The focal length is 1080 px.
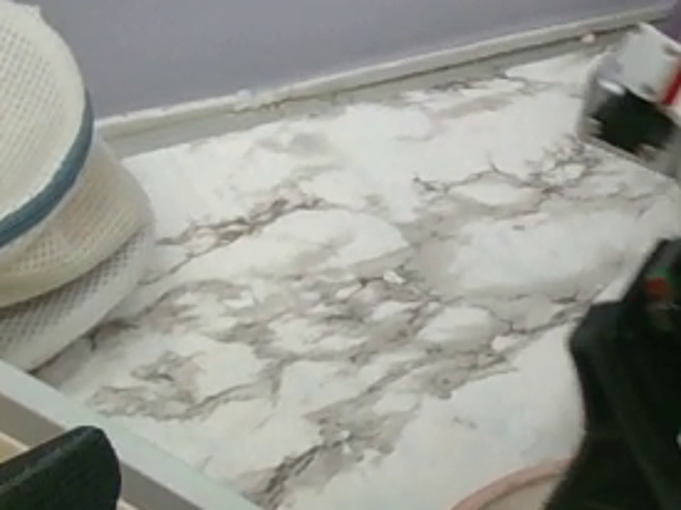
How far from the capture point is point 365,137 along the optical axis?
690 mm

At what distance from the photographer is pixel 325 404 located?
54.5 cm

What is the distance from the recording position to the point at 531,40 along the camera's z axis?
78.1 cm

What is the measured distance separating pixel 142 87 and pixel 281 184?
4.27 inches

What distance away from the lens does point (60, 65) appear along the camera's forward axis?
50.0 cm

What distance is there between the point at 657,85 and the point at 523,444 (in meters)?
0.259

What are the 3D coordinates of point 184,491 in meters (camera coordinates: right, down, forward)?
(-0.040, 0.062, 0.285)

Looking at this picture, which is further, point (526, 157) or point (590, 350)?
point (526, 157)

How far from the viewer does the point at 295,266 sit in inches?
24.01

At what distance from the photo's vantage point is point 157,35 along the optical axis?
0.663 m

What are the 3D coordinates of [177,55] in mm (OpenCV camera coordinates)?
(-96, -120, 678)

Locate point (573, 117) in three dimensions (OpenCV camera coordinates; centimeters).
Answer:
(16.0, -9.3, 72.2)

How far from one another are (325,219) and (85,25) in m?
0.172

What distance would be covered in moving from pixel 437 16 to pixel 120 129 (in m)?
0.230

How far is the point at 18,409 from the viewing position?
30.4 centimetres

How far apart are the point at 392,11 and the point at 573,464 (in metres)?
0.433

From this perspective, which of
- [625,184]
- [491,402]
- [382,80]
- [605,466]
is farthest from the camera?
[382,80]

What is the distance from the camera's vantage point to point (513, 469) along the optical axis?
1.726ft

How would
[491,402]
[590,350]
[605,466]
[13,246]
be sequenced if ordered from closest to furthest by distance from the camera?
[590,350] → [605,466] → [13,246] → [491,402]

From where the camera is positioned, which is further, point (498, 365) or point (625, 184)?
point (625, 184)

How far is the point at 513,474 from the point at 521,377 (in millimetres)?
63

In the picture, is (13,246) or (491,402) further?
(491,402)

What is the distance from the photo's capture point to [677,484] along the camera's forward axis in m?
0.334
